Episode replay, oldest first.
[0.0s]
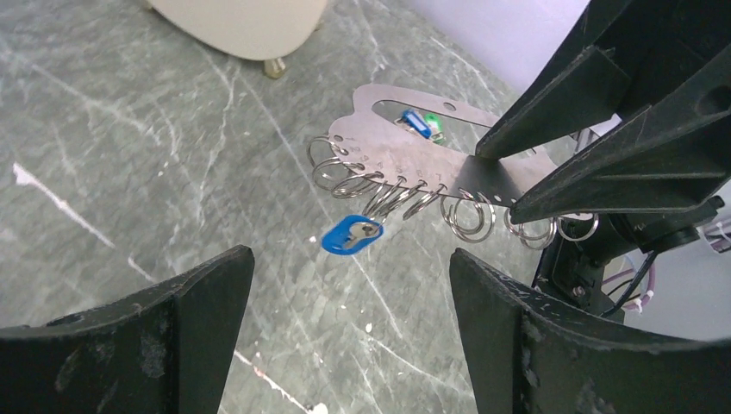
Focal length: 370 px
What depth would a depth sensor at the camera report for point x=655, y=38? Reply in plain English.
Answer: The range from the camera to point x=655, y=38 is 15.7cm.
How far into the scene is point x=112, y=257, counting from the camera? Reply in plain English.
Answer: Measured from the camera, point x=112, y=257 is 27.6cm away.
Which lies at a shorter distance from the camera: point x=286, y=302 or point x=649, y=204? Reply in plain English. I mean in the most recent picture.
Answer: Of point x=286, y=302 and point x=649, y=204, nearest the camera position is point x=649, y=204.
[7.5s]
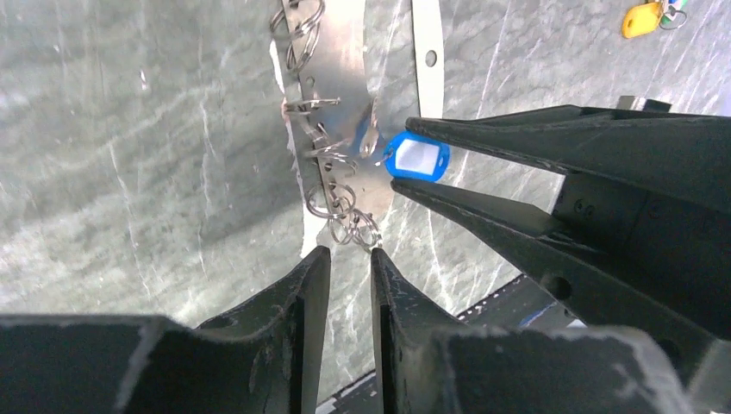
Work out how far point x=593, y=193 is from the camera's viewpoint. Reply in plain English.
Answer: The camera sees point x=593, y=193 at a depth of 14.8cm.
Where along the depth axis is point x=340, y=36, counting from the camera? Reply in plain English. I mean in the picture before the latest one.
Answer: The image puts point x=340, y=36 at a depth of 52.5cm.
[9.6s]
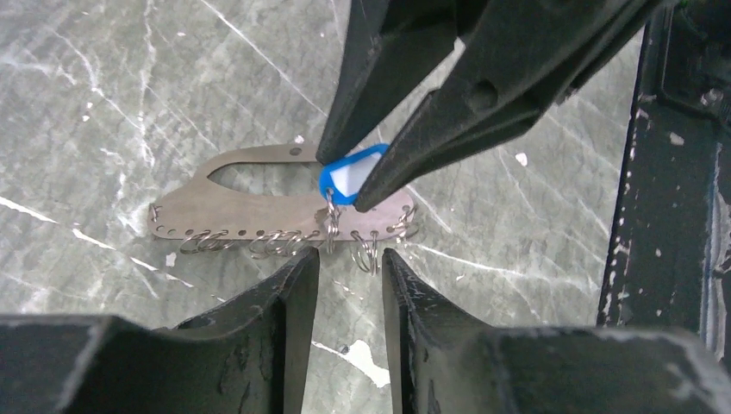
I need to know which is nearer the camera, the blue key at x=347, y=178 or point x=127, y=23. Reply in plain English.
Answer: Of the blue key at x=347, y=178 and point x=127, y=23, the lower depth value goes to the blue key at x=347, y=178.
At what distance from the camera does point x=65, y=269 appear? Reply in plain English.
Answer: Relative to the camera, point x=65, y=269 sits at a depth of 21.3cm.
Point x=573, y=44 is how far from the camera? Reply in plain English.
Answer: The distance between the lens and point x=573, y=44 is 7.2cm.
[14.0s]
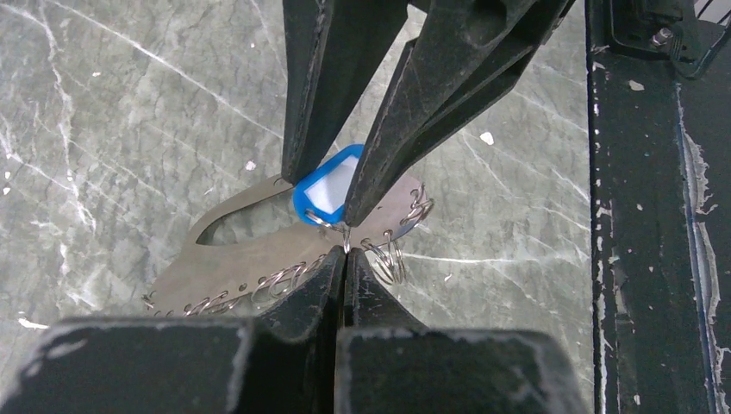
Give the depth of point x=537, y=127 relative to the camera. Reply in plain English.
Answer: The z-distance from the camera to point x=537, y=127 is 26.1cm.
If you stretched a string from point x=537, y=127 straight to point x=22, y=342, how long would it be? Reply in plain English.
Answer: The 3D distance between point x=537, y=127 and point x=22, y=342 comes to 33.5cm.
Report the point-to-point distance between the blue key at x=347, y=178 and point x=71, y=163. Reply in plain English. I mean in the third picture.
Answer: The Euclidean distance from the blue key at x=347, y=178 to point x=71, y=163 measures 19.7cm.
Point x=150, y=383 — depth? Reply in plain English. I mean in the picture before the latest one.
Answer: Point x=150, y=383 has a depth from the camera of 3.8cm.
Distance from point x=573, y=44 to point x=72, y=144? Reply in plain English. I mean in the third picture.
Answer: The distance of point x=72, y=144 from point x=573, y=44 is about 28.8cm.
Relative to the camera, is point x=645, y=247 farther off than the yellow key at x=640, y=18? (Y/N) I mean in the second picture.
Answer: N
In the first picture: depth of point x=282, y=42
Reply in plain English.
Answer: The camera is separated from point x=282, y=42 by 37.1cm.
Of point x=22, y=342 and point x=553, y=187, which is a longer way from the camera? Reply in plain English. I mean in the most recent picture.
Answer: Between point x=22, y=342 and point x=553, y=187, the greater distance from the camera belongs to point x=553, y=187.
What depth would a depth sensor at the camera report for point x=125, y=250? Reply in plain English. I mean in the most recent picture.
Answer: From where the picture was taken, point x=125, y=250 is about 21.4cm away.
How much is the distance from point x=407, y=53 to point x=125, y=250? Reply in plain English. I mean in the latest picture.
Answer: Point x=407, y=53 and point x=125, y=250 are 20.5cm apart.
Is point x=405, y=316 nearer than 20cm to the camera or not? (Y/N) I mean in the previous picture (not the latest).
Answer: Y
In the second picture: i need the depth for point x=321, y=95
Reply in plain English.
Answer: The distance from the camera to point x=321, y=95 comes out to 16.4cm.
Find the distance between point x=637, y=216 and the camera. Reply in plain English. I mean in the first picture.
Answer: Seen from the camera, point x=637, y=216 lies at a depth of 40.2cm.
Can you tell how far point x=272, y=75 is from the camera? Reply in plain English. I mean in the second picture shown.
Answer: Seen from the camera, point x=272, y=75 lies at a depth of 15.0cm.
